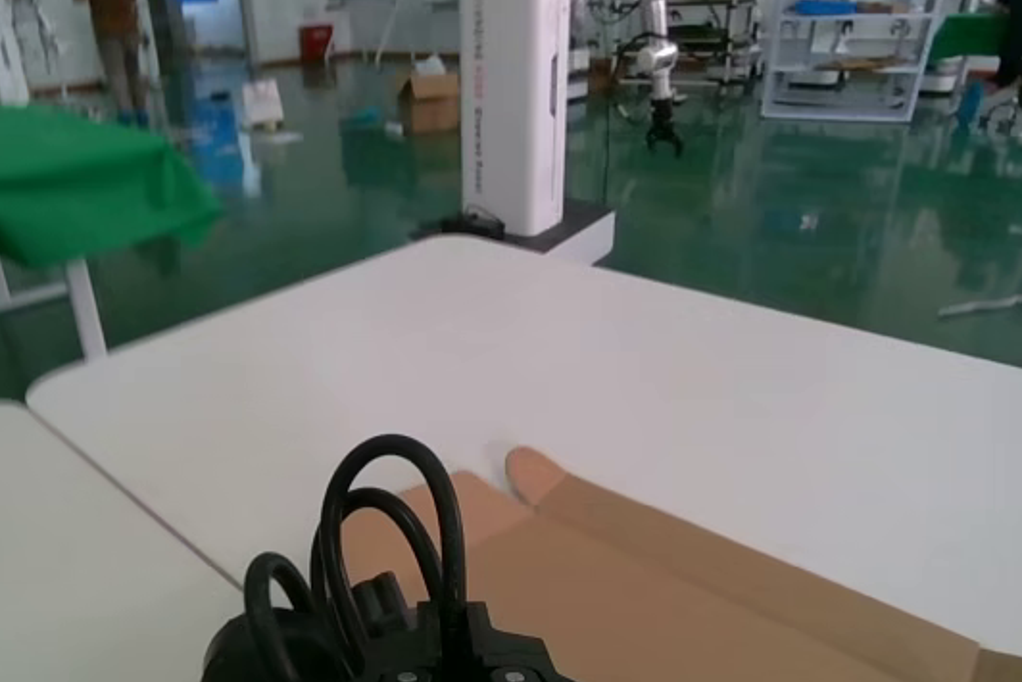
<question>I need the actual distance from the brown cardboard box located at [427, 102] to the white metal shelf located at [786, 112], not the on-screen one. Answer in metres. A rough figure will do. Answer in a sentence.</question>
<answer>The distance of the brown cardboard box located at [427, 102] from the white metal shelf located at [786, 112] is about 2.27m.</answer>
